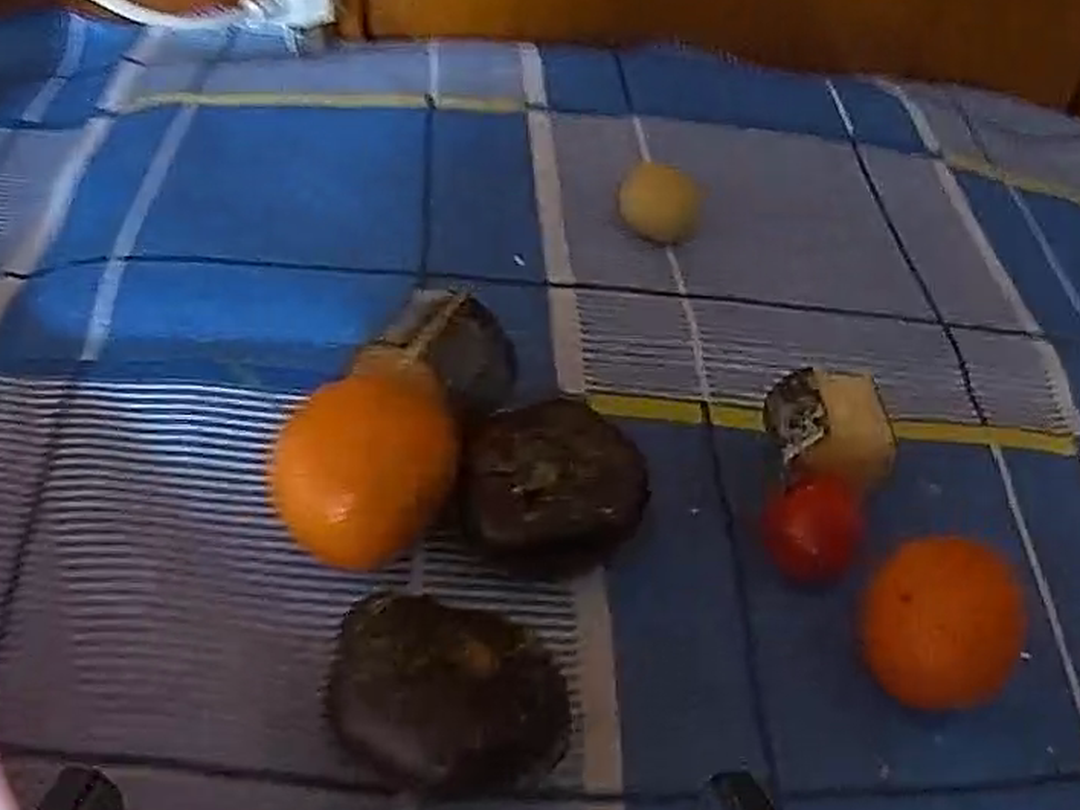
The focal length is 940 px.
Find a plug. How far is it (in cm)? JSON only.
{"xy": [298, 2], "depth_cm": 35.2}
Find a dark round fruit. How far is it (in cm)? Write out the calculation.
Position in the image: (552, 485)
Endpoints: (458, 485), (649, 485)
Span in the image = 649 − 458 = 191 px
Real span ≈ 4.3 cm
Distance from the camera = focal length × real span / span in the image = 940 × 4.3 / 191 = 21.2 cm
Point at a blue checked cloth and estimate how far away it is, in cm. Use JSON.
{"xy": [168, 261], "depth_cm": 27.3}
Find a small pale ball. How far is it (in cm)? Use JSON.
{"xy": [659, 203], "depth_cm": 27.9}
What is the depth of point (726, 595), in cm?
21.3
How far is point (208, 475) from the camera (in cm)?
22.9
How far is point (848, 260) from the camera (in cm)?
28.7
